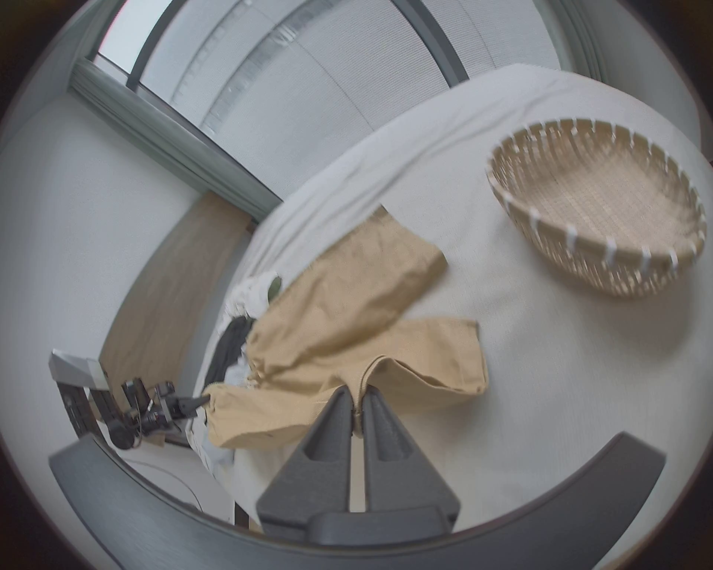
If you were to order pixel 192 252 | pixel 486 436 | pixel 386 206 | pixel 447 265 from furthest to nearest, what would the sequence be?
pixel 192 252, pixel 386 206, pixel 447 265, pixel 486 436

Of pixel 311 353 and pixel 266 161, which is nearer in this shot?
pixel 311 353

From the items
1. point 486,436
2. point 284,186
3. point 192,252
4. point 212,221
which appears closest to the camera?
point 486,436

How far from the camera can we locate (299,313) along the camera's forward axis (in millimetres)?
385

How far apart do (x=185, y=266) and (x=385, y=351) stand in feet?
3.862

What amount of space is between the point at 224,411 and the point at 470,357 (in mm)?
370

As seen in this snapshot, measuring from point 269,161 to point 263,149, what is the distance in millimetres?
97

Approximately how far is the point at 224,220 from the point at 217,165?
37.7 cm

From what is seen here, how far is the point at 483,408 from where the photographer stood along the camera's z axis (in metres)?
0.142

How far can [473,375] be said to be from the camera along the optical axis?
0.466 feet

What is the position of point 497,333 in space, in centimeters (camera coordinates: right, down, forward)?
(14.3, 4.9, 16.5)

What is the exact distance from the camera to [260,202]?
48.30 inches

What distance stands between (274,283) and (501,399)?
576 millimetres

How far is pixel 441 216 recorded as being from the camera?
28.8 centimetres

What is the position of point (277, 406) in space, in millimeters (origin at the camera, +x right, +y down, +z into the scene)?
(-114, 176, 243)

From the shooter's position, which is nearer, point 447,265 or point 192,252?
point 447,265

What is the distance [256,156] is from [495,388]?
1.562 m

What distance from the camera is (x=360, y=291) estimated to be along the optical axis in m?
0.312

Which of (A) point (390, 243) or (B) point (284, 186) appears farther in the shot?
(B) point (284, 186)

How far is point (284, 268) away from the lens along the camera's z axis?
1.938 ft

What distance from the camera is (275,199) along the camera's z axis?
124.4 cm

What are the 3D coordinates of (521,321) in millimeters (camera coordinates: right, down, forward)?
(163, 35, 152)

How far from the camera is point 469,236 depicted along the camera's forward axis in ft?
0.777
